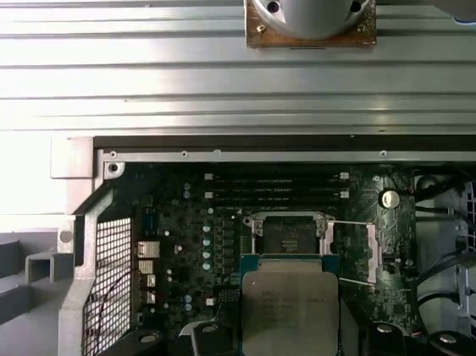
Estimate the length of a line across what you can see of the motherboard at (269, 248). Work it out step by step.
True span ~ 30.2 cm
Endpoints: (137, 251), (415, 246)
Apparent span = sqrt((415 - 137)**2 + (251 - 246)**2) = 278 px
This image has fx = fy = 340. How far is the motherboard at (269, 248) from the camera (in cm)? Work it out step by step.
Distance = focal length * true span / apparent span = 340 * 30.2 / 278 = 36.9 cm
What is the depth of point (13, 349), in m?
0.38
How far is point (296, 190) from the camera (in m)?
0.38
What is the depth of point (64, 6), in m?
0.42
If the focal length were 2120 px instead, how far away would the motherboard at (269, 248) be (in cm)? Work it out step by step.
Distance = focal length * true span / apparent span = 2120 * 30.2 / 278 = 230.3 cm
